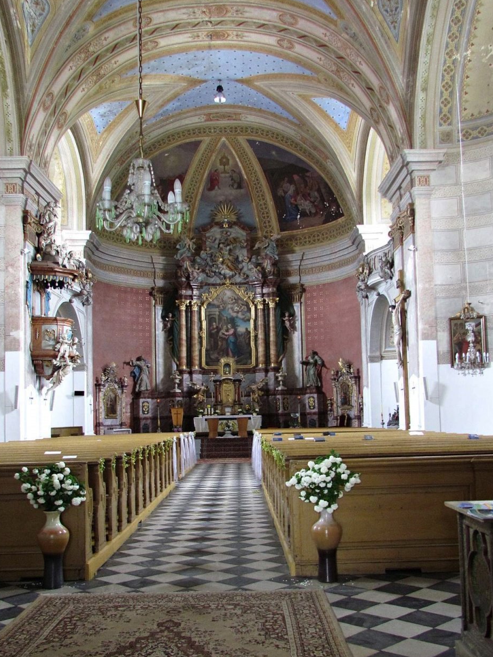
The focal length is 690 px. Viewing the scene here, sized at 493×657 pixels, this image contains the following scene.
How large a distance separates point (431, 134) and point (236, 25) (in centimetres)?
470

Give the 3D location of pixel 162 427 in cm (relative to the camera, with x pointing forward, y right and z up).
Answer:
(1999, -246, -288)

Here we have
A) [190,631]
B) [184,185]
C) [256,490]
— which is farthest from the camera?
[184,185]

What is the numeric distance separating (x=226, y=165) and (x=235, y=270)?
10.3 ft

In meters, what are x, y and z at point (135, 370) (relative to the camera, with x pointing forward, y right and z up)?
(19.97, -3.22, -1.23)

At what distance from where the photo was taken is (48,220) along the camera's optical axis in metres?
13.2

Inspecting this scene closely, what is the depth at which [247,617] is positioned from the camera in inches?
161

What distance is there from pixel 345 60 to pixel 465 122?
9.47 ft

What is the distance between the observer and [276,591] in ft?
15.2

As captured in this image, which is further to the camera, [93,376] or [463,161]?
[93,376]

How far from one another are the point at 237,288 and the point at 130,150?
520 centimetres

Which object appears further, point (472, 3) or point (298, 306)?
point (298, 306)

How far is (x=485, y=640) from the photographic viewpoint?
120 inches

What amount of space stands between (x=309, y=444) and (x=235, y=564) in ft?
6.10

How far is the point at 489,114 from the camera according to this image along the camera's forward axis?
447 inches

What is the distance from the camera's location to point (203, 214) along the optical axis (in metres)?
21.7

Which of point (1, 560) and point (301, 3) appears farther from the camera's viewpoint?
point (301, 3)

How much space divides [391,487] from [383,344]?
12.7 m

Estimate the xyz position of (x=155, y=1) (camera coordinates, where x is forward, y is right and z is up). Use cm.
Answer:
(1284, -167, 597)

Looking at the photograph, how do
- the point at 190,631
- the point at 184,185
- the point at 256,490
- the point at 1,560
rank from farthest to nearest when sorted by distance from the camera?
the point at 184,185, the point at 256,490, the point at 1,560, the point at 190,631

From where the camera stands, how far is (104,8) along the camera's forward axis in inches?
485

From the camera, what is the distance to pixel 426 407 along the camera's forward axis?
1132 cm

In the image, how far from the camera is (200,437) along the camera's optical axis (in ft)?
60.9
